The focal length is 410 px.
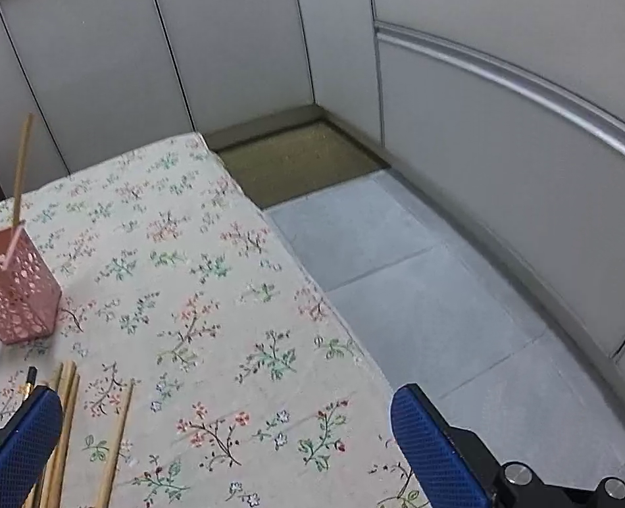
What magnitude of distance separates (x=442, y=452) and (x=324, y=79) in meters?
1.189

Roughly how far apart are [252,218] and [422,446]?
36.9 cm

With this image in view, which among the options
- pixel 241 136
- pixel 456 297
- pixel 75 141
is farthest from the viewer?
pixel 241 136

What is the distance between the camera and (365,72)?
35.83 inches

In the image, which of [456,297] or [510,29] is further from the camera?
[456,297]

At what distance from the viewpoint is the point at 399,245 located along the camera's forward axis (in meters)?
0.851

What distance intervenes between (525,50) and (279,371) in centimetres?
54.6

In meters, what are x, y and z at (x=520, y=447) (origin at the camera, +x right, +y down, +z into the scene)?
(0.335, 0.281, 0.515)

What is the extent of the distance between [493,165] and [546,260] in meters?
0.185

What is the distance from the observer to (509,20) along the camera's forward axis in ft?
1.554

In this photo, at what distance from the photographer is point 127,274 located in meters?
0.393

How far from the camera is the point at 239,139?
1.220 m

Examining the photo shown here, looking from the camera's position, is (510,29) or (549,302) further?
(549,302)

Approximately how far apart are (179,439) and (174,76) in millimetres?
1017

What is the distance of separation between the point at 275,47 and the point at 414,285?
78.9 centimetres

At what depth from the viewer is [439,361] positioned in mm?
643

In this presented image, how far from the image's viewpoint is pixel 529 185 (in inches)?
23.29

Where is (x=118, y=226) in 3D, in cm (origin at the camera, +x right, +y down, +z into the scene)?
(-23.7, -3.7, 45.8)

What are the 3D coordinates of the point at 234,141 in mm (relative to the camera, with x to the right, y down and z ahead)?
(-234, -352, 1220)

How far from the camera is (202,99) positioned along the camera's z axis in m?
1.087

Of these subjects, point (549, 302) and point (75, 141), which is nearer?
point (549, 302)

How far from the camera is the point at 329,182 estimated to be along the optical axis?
104.8 cm

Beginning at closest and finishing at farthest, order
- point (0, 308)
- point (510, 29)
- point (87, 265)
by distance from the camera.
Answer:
point (0, 308)
point (87, 265)
point (510, 29)
